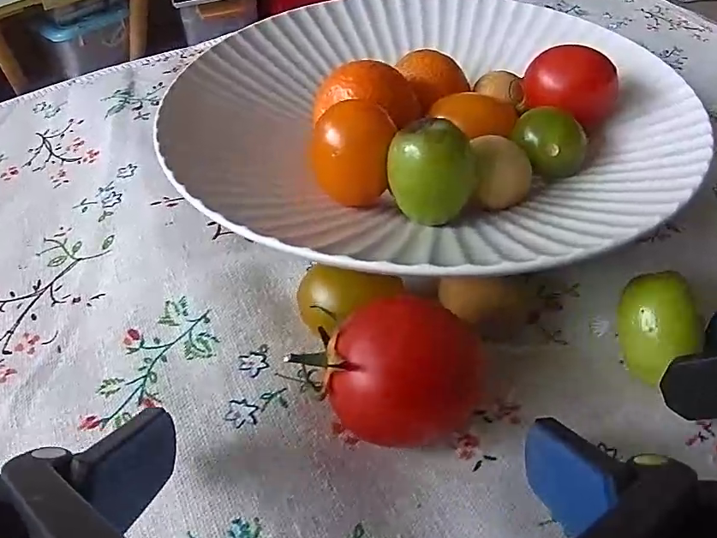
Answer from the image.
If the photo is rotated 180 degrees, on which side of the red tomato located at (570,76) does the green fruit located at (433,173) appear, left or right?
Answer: right
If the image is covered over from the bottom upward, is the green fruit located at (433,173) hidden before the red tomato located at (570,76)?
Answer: yes
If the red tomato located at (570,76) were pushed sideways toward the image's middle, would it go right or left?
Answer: left
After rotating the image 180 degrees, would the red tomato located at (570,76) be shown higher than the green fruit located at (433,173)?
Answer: no
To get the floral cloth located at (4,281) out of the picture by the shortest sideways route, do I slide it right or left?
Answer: left
